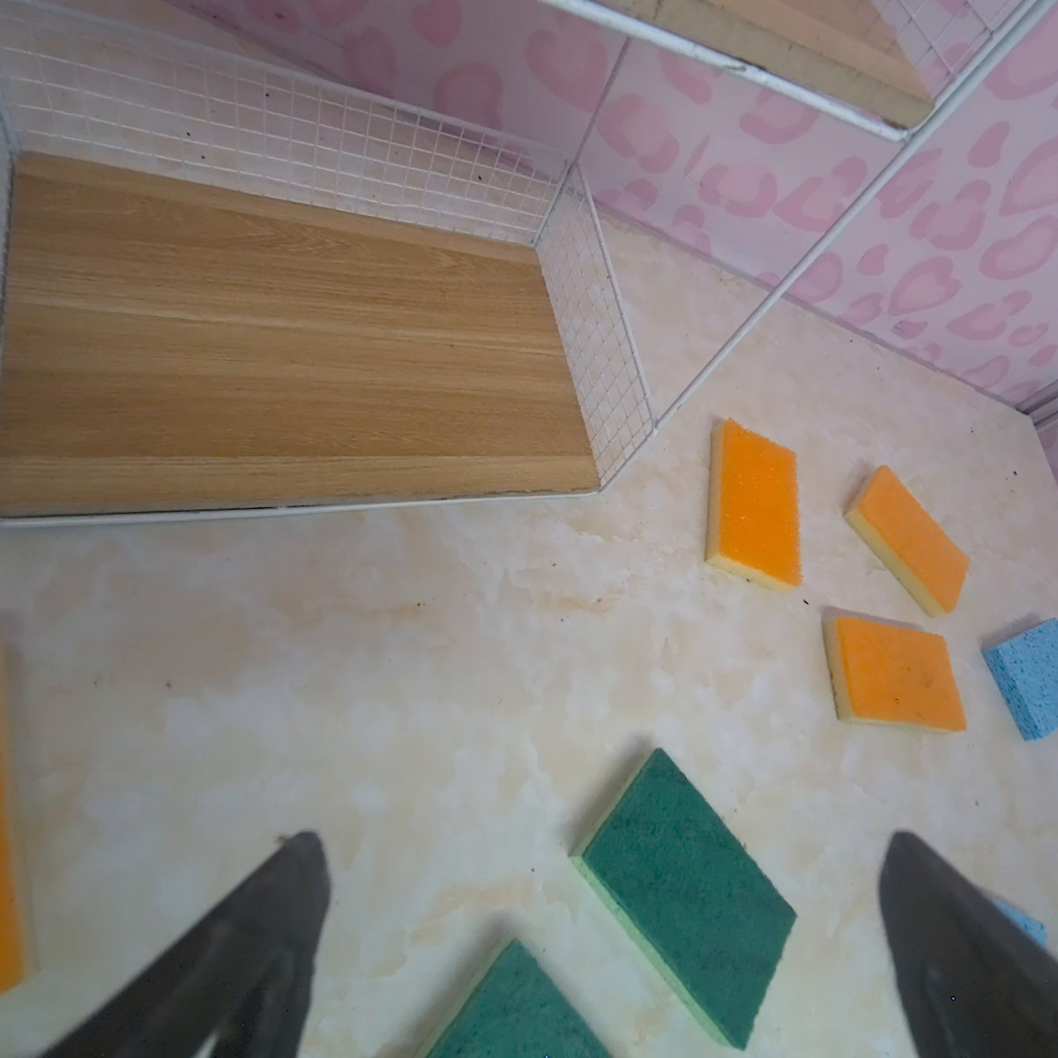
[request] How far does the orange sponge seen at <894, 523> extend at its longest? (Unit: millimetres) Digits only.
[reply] 119
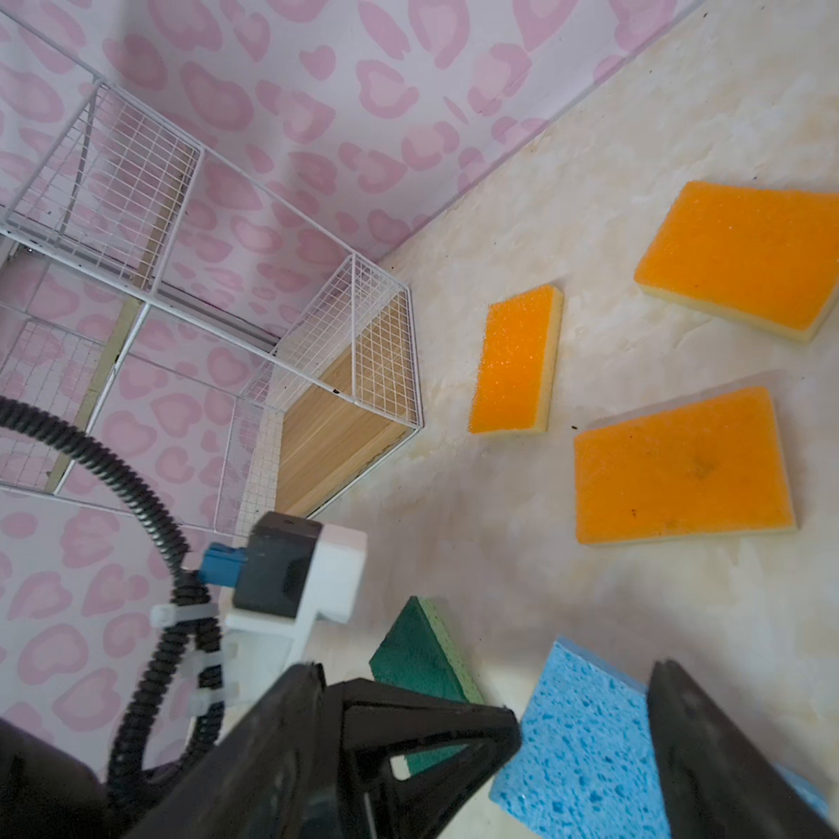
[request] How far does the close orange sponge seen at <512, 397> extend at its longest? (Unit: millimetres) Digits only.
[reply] 113
